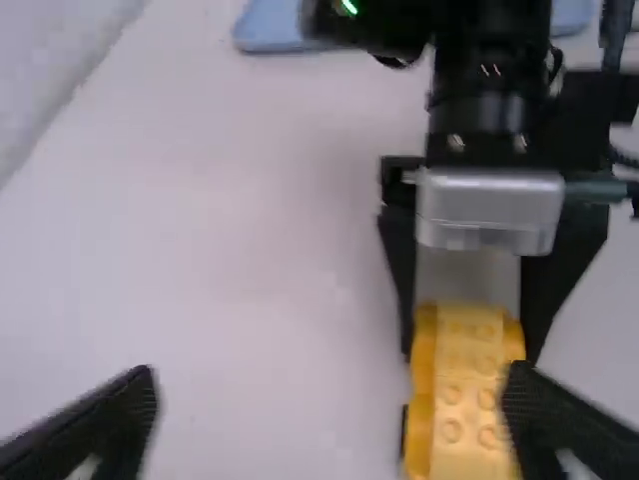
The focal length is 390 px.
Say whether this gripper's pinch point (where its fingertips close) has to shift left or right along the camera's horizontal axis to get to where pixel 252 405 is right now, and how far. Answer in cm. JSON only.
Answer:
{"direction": "left", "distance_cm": 4.5}

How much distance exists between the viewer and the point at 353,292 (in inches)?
10.25

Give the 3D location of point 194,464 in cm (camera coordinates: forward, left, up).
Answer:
(21.5, 7.5, -12.3)

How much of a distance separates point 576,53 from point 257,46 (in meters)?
0.33

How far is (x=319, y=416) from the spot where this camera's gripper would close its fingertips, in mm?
140

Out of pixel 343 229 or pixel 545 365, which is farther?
pixel 343 229

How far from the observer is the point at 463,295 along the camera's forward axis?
9.76 inches

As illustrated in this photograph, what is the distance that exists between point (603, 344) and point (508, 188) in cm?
14.9

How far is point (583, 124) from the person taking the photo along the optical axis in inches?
6.22

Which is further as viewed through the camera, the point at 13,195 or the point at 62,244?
the point at 13,195

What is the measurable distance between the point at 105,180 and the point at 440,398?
13.47 inches

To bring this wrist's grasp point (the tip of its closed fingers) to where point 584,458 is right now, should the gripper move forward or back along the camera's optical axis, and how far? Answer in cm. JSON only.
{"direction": "back", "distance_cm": 2.8}

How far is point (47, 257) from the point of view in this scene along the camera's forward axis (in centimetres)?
31.8

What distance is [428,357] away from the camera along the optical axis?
202 mm

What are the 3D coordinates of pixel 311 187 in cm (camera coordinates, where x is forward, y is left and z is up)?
(31.8, 1.4, 4.6)

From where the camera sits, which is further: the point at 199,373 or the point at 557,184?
the point at 199,373

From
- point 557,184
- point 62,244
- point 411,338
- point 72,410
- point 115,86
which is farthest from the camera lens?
point 115,86

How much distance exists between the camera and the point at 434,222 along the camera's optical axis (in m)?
0.15

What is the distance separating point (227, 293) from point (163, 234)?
0.277 ft

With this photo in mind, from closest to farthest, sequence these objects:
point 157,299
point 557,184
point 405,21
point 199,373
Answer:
1. point 557,184
2. point 405,21
3. point 199,373
4. point 157,299

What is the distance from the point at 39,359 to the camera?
266 mm

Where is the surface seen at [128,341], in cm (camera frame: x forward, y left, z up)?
(26.3, 13.6, -6.6)

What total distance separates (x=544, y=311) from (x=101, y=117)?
0.45 m

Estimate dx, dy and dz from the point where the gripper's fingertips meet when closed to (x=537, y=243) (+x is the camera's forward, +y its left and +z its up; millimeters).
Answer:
(47, -76, 35)

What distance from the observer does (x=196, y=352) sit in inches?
9.92

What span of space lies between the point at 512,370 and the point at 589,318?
0.18m

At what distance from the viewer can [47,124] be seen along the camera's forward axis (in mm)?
441
